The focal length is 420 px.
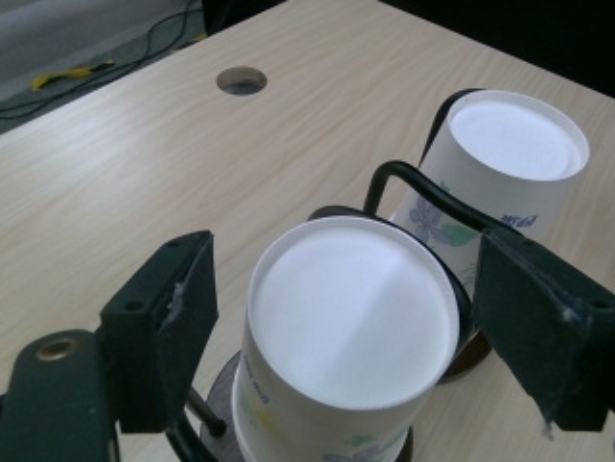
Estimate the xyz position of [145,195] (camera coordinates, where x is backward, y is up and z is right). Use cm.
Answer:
(-31.3, 2.7, -12.2)

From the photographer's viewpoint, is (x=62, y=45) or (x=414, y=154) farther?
(x=62, y=45)

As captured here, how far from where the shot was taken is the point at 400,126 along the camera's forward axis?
0.38 m

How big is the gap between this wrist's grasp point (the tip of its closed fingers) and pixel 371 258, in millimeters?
11

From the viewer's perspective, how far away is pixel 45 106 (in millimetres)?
1376

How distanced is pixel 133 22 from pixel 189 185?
67.30 inches

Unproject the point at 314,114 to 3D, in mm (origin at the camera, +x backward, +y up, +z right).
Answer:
(-382, 106, 6)

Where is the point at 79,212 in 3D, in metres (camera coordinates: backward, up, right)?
(-0.299, 0.013, -0.165)

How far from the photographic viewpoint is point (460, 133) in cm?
16.0

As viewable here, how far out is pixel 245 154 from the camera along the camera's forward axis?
0.34 meters

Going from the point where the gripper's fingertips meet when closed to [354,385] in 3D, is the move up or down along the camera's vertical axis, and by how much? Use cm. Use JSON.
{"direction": "down", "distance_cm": 2.4}

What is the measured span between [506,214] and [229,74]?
0.34m

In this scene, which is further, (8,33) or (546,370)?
(8,33)

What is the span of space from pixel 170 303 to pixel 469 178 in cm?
12.1

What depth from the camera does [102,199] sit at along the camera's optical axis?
0.31 metres

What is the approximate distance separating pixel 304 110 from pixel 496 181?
0.26 meters

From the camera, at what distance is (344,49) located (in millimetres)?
456

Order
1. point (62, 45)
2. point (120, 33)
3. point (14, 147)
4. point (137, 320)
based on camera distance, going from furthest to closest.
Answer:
point (120, 33) → point (62, 45) → point (14, 147) → point (137, 320)

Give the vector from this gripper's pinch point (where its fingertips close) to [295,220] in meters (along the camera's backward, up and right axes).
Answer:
(-0.192, 0.015, -0.018)

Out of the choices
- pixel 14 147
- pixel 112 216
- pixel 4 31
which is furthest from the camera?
pixel 4 31

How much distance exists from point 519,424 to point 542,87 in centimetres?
35.5

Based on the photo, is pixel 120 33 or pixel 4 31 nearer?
pixel 4 31

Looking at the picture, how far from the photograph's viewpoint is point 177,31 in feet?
5.66

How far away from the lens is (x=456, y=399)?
23.6 cm

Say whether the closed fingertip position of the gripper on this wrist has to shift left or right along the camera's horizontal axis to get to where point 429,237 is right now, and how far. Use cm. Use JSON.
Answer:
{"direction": "right", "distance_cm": 4.4}

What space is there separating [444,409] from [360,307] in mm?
171

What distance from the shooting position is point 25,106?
53.89 inches
